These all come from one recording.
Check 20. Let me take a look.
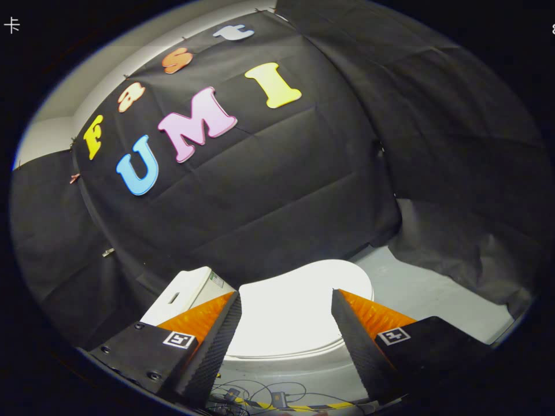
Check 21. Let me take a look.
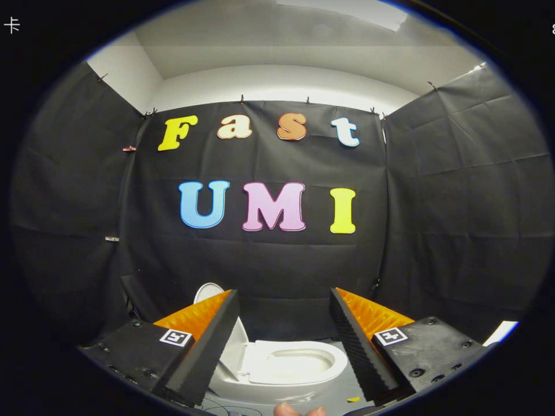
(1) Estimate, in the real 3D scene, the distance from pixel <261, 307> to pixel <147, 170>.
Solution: 1.296 m
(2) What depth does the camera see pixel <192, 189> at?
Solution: 1.090 m
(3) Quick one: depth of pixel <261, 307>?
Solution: 0.983 m
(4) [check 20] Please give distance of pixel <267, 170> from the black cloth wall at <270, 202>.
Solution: 0.165 m
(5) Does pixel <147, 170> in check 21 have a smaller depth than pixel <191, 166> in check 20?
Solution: No
